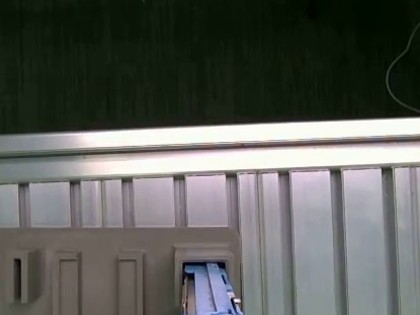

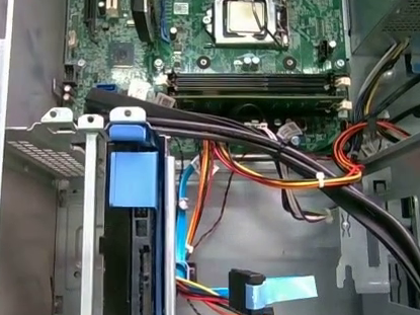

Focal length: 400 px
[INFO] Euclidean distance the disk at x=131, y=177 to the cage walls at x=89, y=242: 4 cm.
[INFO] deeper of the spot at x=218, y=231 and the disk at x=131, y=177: The spot at x=218, y=231.
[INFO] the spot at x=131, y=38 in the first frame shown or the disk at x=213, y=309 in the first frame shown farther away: The spot at x=131, y=38 in the first frame shown.
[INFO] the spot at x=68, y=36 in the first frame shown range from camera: 111 cm.
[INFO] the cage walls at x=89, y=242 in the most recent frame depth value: 18 cm.
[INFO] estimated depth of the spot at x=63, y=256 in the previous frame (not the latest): 28 cm.
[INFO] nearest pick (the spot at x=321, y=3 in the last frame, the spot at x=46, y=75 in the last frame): The spot at x=46, y=75 in the last frame.
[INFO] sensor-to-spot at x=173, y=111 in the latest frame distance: 27 cm.
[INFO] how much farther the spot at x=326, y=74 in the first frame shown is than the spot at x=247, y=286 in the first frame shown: 86 cm.
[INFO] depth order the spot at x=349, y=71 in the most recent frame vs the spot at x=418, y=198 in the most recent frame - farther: The spot at x=349, y=71 in the most recent frame.
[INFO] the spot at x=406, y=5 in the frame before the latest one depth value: 120 cm.
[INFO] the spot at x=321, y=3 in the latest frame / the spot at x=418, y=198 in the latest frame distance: 21 cm.
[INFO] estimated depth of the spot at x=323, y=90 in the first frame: 116 cm.
